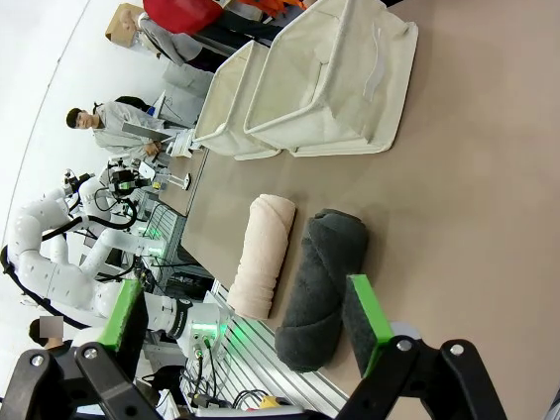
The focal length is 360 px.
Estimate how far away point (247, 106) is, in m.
0.712
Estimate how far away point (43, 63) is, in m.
3.950
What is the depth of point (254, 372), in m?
0.831
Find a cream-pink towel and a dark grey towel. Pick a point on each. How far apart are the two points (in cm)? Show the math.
Cream-pink towel: pixel (260, 257), depth ≈ 59.3 cm
Dark grey towel: pixel (324, 282), depth ≈ 41.6 cm
Difference across the image ≈ 7.4 cm
Depth difference = 59.3 - 41.6 = 17.7 cm
Straight-line distance = √(difference across the image² + depth difference²) = √(7.4² + 17.7²) = 19.2 cm
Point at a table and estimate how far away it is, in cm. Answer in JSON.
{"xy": [490, 175], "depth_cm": 31.2}
